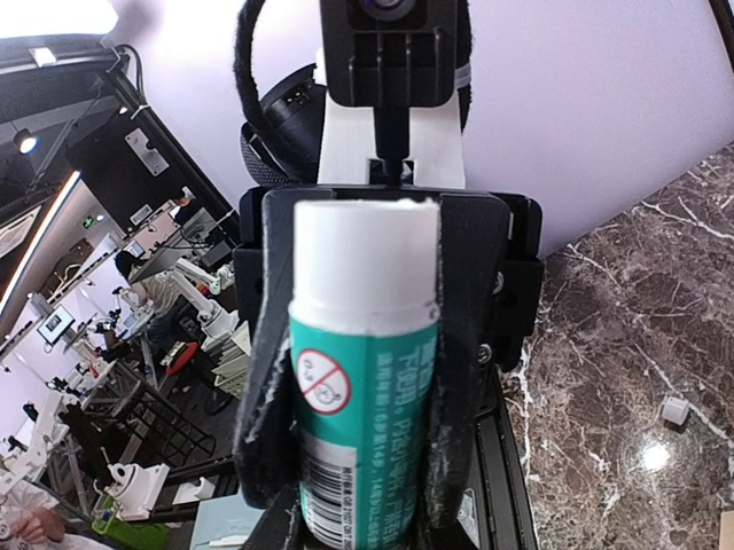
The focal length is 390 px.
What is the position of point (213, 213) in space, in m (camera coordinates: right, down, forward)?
(-0.253, -0.111, 0.663)

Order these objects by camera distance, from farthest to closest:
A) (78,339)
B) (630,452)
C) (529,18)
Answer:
(78,339) > (529,18) > (630,452)

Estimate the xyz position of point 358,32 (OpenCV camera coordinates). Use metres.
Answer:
(0.001, -0.064, 0.090)

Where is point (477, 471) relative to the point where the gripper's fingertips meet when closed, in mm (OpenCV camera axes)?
(139, 173, 307)

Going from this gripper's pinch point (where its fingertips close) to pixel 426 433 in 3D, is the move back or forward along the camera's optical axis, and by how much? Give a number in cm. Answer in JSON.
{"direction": "back", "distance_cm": 3.2}

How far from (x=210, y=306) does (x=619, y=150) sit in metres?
1.217

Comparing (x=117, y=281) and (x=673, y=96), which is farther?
(x=117, y=281)

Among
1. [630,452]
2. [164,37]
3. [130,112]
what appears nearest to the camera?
[630,452]

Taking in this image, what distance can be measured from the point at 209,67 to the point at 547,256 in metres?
0.649

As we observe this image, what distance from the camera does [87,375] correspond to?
2.534 meters

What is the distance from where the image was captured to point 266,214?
0.320 ft

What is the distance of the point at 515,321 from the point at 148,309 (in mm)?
3515

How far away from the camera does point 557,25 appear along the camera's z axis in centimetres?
47.3

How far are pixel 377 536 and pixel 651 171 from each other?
77.0 cm

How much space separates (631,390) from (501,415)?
163 mm

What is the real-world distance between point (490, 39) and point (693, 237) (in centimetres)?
42.1

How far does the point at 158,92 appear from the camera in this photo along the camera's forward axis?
573 mm

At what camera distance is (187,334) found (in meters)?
3.103

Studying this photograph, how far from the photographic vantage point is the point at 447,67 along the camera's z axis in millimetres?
94

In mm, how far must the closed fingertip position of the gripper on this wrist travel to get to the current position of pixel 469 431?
51

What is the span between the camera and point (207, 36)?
0.523 m

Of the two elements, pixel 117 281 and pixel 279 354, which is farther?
pixel 117 281

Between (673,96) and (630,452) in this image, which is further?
(673,96)

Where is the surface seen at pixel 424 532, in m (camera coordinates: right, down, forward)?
(0.012, 0.046, 0.060)

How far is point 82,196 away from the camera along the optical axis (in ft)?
13.493

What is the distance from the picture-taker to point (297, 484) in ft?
0.231

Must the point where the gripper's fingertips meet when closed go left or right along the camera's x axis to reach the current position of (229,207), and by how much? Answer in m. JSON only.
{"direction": "left", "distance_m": 0.225}
